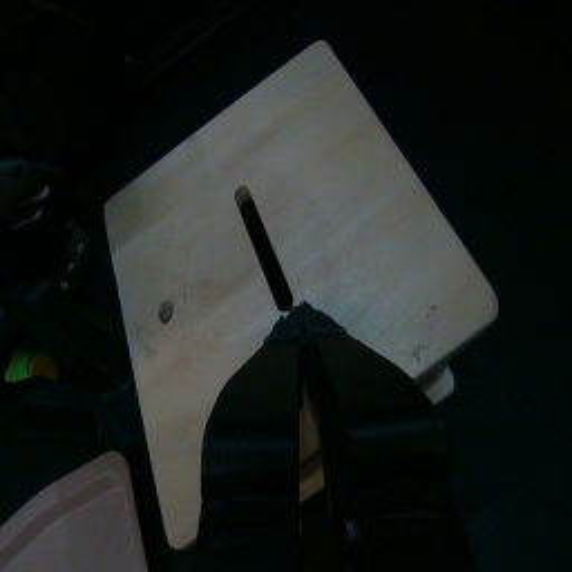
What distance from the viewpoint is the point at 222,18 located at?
0.418 m

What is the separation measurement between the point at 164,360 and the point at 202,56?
13.15 inches

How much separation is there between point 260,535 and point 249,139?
0.524 ft

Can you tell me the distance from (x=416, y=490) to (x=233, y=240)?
0.415ft

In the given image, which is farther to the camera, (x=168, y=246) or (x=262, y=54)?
(x=262, y=54)

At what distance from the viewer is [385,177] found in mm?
167

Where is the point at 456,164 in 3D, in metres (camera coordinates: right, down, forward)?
(0.136, -0.072, 0.280)

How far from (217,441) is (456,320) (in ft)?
0.348

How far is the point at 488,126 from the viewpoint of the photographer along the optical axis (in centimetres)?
28.4

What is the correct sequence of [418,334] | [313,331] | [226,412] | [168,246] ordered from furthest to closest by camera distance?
[168,246]
[418,334]
[313,331]
[226,412]

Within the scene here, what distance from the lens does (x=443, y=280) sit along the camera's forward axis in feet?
0.477

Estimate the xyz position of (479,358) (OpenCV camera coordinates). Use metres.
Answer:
(0.125, 0.037, 0.228)

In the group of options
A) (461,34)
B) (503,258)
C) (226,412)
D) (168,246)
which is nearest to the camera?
(226,412)

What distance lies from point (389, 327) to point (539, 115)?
0.774 ft

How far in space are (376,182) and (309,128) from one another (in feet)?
0.146

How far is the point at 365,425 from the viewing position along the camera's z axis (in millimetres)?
74

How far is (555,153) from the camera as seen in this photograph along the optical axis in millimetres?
262

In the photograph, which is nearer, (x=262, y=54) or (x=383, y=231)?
(x=383, y=231)

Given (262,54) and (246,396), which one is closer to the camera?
(246,396)

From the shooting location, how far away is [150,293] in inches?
6.96

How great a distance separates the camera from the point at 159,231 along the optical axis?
18.8 centimetres

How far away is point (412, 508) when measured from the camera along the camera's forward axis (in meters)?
0.070

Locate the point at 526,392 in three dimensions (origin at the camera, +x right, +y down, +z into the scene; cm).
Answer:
(14.8, 5.0, 21.5)
